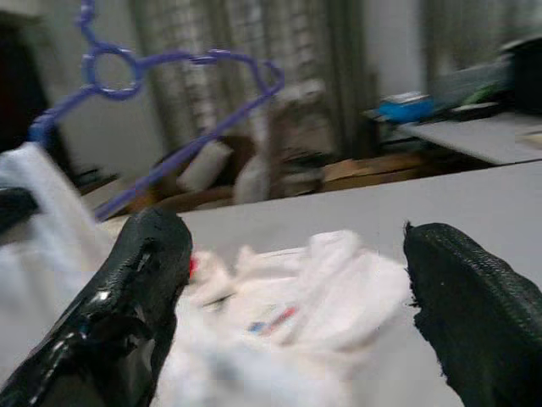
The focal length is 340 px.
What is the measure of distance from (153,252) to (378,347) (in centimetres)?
28.5

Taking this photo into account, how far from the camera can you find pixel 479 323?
2.71 inches

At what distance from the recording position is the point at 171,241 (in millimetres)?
83

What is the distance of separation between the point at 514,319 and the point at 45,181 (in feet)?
0.854

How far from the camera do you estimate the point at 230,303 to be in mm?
395

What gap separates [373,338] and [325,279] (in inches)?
3.58

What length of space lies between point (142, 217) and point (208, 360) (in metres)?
0.286

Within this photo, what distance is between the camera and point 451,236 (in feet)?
0.271

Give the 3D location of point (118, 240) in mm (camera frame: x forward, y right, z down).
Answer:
(78, -35, 9)

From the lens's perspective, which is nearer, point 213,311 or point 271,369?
point 271,369

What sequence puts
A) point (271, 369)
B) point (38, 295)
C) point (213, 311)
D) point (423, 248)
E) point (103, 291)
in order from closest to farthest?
point (103, 291) < point (423, 248) < point (38, 295) < point (271, 369) < point (213, 311)

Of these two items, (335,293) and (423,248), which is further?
(335,293)

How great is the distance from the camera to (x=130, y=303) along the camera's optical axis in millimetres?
63

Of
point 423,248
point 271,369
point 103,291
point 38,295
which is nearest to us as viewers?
point 103,291

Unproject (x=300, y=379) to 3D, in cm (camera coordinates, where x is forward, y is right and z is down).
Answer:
(26.5, 2.3, 13.9)

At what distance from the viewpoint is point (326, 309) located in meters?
0.328

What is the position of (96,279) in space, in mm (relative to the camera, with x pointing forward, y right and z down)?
(66, -34, 15)

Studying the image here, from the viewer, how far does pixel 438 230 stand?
8.7 cm

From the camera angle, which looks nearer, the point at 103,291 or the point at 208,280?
the point at 103,291

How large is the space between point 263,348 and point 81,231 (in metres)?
0.192

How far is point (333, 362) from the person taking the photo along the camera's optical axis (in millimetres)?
280

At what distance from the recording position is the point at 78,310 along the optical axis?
0.060 metres

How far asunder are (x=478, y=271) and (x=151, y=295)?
0.069 m
